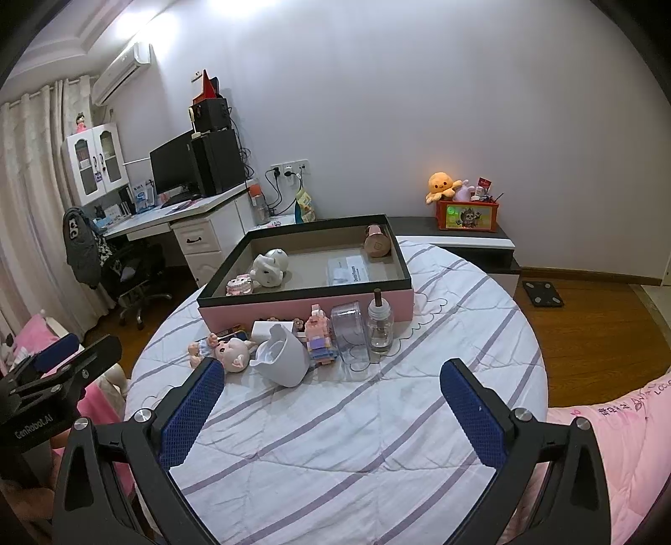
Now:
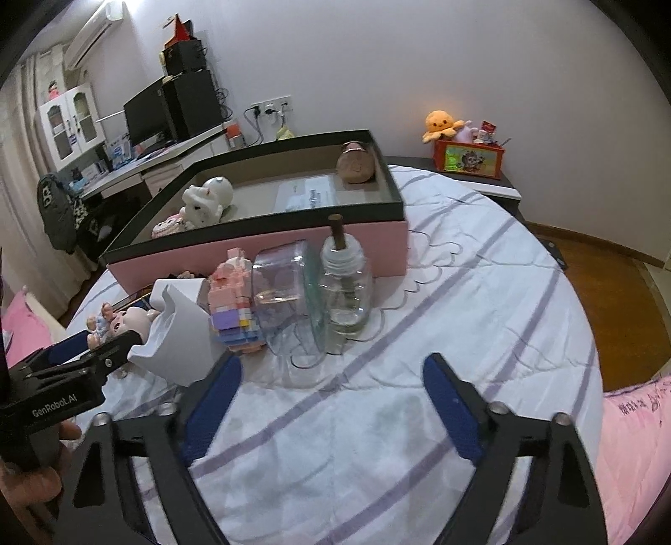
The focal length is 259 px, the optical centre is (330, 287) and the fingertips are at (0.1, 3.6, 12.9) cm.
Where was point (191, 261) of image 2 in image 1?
[276, 310]
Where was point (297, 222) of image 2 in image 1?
[350, 290]
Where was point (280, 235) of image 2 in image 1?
[340, 298]
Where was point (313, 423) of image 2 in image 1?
[367, 398]
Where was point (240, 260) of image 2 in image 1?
[320, 311]
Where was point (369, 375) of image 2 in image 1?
[395, 372]
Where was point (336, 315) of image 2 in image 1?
[374, 342]
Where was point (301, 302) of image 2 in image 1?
[361, 335]
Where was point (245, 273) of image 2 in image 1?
[326, 319]
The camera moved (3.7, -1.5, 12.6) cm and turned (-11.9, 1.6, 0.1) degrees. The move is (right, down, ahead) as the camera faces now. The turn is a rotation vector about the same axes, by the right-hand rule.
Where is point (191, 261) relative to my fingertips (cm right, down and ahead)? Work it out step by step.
In image 1: (276, 310)
Lens distortion: too large to triangulate
Estimated depth ≈ 18.5 cm
Right of the camera ≈ -11.1 cm
Down from the camera ≈ -2.1 cm
From the fingertips = (right, down, depth) − fingertips = (-11.1, -2.1, 18.5) − (0.1, 3.6, 12.9) = (-11.2, -5.7, 5.6) cm
Between the fingers? no
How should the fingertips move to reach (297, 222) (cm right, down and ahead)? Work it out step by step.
In image 1: (350, 290)
Lens distortion: small
With the camera's turn undone = (350, 290) rotated by (11.9, -1.6, -0.1) degrees = (343, 236)
Disparity in x = 343 − 297 = 46 px
Pixels from centre = 343 − 330 = 13 px
Depth = (focal length × move right − pixels from centre × move ahead) ÷ disparity = (259 × 3.7 − 13 × 12.6) ÷ 46 = (958.3 − 163.8) ÷ 46 = 794.5 ÷ 46 = 17.3 cm
Right of the camera ≈ -2.3 cm
Down from the camera ≈ -4.5 cm
From the fingertips = (right, down, depth) − fingertips = (-2.3, -4.5, 17.3) − (0.1, 3.6, 12.9) = (-2.4, -8.1, 4.4) cm
Between the fingers? no
